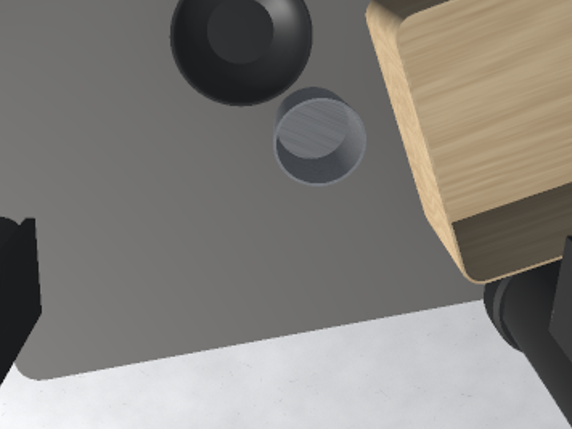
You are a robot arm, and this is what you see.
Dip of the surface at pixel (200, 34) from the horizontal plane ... 26°
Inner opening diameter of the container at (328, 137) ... 50 millimeters
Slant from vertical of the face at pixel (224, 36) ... 90°
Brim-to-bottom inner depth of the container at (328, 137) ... 34 millimeters
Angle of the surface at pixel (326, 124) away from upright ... 90°
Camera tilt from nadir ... 26°
